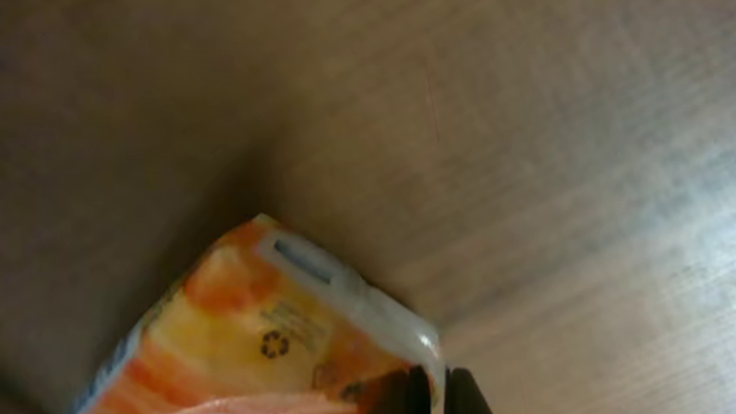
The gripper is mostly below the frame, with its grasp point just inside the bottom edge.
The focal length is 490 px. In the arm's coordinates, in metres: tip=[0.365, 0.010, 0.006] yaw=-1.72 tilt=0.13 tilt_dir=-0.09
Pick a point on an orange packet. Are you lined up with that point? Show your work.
Orange packet: at (227, 398)
Going straight down, the gripper lands at: (421, 364)
Error right in the image ≈ -0.040 m
Error up in the image ≈ -0.004 m
Image right, in the arm's axes = (cos(yaw), sin(yaw)) = (cos(-1.72), sin(-1.72)) = (-0.149, -0.989)
Image up, in the arm's axes = (-sin(yaw), cos(yaw)) = (0.989, -0.149)
Move = error right × image right + error up × image up = -0.040 × (-0.149, -0.989) + (-0.004) × (0.989, -0.149) = (0.002, 0.040) m
Target = tip + move = (0.365, 0.010) + (0.002, 0.040) = (0.367, 0.050) m
Distance to move = √(0.002² + 0.040²) = 0.040 m
Lined up (within 0.02 m)? 0.040 ≥ 0.02, so no
